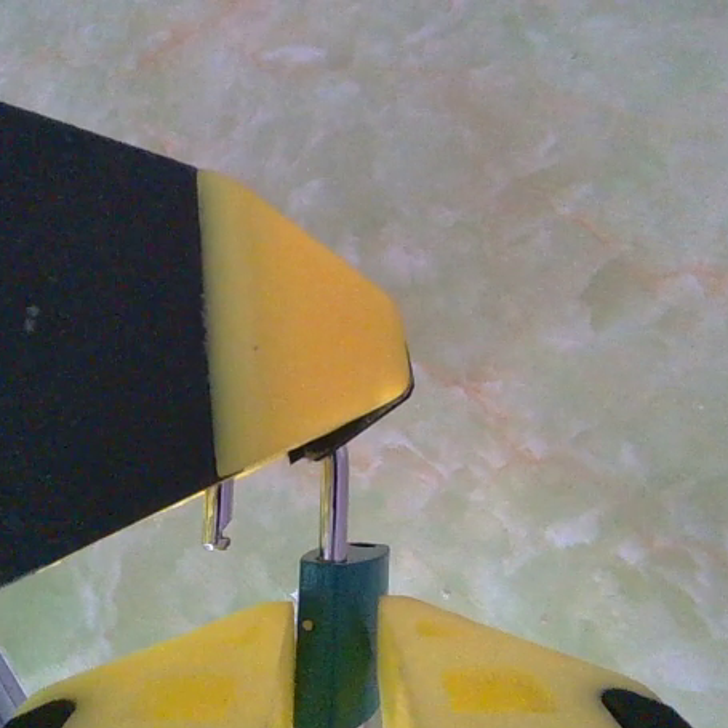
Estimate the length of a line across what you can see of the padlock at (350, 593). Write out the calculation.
Real size ≈ 1.2 cm
Endpoints: (300, 591), (381, 595)
Size in the image = √((381 − 300)² + (595 − 591)²) = 81 px
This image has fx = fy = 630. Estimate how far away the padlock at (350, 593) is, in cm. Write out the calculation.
Distance = focal length × real size ÷ size in the image = 630 × 1.2 ÷ 81 = 9.3 cm
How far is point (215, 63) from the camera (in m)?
0.261
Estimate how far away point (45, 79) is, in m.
0.320
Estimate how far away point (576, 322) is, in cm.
17.3
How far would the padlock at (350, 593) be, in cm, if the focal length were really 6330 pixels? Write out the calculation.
Distance = focal length × real size ÷ size in the image = 6330 × 1.2 ÷ 81 = 93.8 cm
